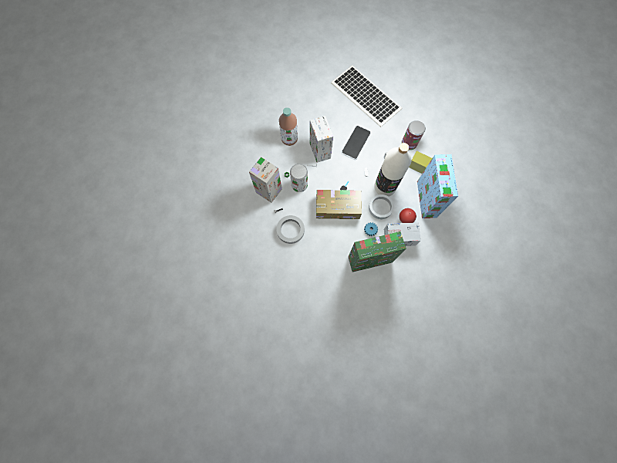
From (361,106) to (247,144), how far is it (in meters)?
0.506

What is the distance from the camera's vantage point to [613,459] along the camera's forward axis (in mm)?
1212

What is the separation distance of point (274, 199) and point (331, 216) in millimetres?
238

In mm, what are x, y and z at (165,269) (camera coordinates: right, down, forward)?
(-535, 143, 1395)

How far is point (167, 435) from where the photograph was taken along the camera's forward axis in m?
1.233

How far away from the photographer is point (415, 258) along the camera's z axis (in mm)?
1407

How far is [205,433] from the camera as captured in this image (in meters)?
1.235

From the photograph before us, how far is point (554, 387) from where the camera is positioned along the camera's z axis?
127.5cm

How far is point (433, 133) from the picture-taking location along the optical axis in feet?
5.124

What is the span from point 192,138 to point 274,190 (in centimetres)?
44.8

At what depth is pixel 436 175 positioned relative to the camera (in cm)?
128.0

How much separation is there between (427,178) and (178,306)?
1.023 m

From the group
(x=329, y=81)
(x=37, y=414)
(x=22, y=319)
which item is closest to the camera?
(x=37, y=414)

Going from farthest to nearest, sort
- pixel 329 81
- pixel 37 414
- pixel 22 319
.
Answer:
1. pixel 329 81
2. pixel 22 319
3. pixel 37 414

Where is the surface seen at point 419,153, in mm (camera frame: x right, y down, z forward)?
(439, -309, 1470)

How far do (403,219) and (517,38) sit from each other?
1.072m

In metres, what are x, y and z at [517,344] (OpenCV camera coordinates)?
(0.736, 0.399, 1.316)

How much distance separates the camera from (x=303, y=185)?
4.692 feet

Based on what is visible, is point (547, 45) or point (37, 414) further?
point (547, 45)

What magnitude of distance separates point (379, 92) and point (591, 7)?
3.750 ft

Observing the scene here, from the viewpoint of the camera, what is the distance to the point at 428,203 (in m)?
1.369

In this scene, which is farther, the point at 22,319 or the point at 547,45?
the point at 547,45
